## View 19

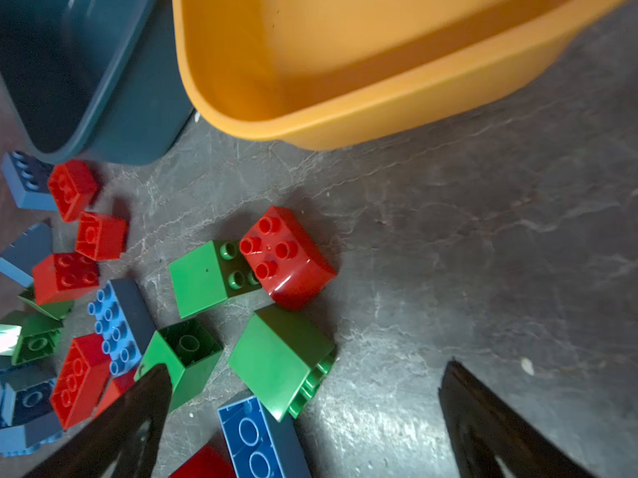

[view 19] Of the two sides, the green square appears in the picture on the left.
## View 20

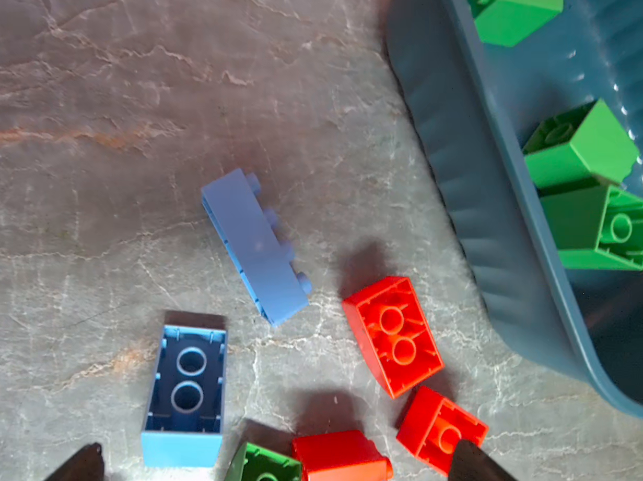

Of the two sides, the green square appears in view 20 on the right.
